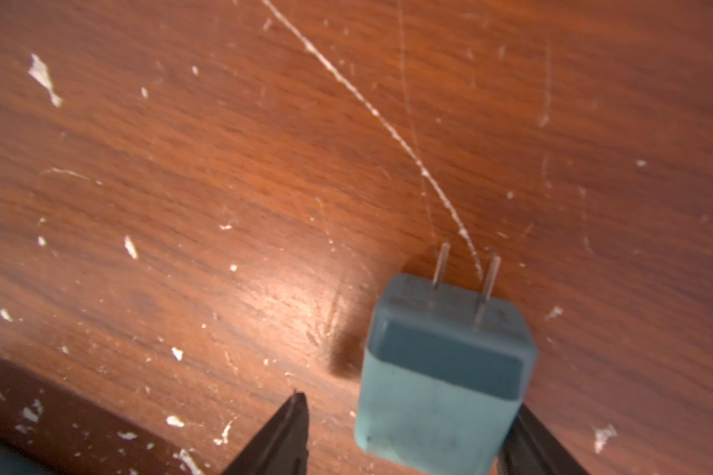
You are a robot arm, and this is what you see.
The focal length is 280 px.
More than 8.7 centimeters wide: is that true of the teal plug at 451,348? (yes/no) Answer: no
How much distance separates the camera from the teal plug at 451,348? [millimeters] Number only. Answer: 70
